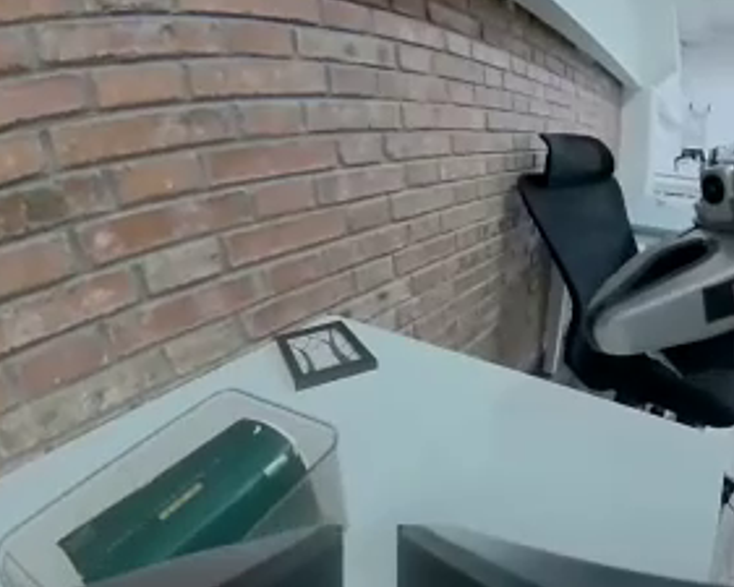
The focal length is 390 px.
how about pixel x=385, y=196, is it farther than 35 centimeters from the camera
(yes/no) Yes.
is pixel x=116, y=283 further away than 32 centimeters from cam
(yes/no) Yes.
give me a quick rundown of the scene A pale tabletop sits against a brick wall, with a clear plastic bin holding an item and a flat, dark square frame-like object near the wall. Office seating and some grey equipment are off to the right, and the gripper tips show at the bottom edge.
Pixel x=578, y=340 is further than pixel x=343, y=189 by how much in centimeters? ~38.7 centimeters.
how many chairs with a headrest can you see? There is one chair with a headrest.
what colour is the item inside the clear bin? dark green
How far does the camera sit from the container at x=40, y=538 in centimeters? ~18.8 centimeters.
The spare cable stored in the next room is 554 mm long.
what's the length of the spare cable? The spare cable is 554 mm long.
